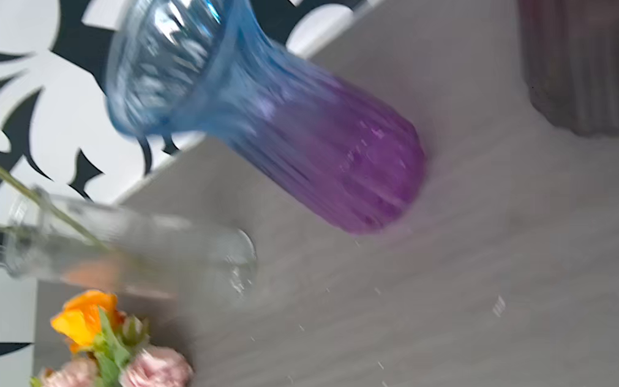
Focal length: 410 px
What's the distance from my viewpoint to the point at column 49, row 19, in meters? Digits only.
0.458
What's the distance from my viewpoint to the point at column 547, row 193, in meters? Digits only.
0.277
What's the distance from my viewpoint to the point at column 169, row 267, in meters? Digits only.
0.394
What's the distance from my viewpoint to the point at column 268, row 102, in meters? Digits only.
0.231
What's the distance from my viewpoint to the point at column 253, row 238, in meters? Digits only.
0.462
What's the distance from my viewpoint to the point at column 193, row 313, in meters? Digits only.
0.495
